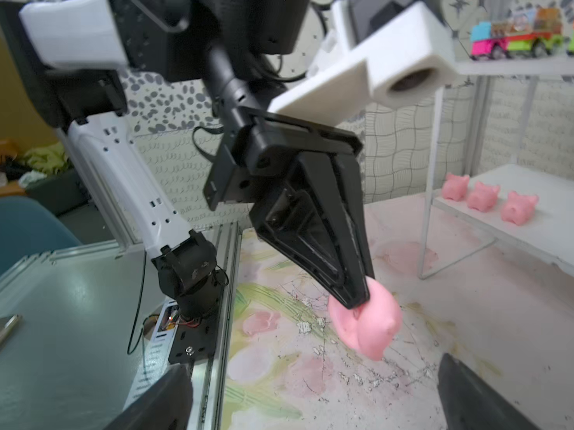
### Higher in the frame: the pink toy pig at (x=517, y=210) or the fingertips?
The pink toy pig at (x=517, y=210).

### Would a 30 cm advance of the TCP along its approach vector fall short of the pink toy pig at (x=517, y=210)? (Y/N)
N.

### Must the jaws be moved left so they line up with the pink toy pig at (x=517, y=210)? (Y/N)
N.

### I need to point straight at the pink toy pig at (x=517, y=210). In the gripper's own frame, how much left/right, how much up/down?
25.0 cm to the right; 3.8 cm down.

